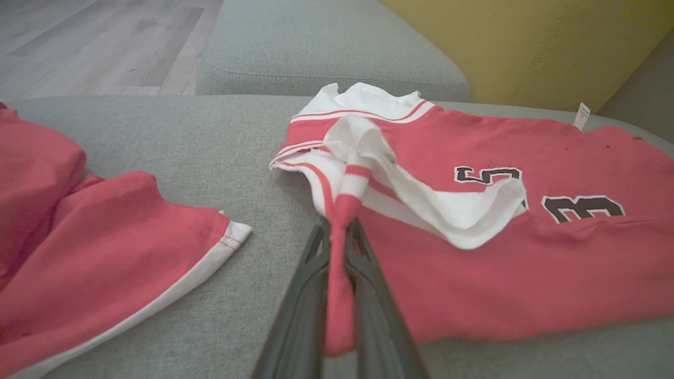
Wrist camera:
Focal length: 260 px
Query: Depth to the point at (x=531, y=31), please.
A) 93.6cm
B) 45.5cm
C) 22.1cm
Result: B
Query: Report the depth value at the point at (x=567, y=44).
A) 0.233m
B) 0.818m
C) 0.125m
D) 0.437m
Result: D
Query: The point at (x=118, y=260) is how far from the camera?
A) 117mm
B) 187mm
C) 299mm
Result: A
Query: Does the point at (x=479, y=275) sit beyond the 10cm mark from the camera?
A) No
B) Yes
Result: B
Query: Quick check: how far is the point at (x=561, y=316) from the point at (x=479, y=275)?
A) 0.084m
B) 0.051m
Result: B
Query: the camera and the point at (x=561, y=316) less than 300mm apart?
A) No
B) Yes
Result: B
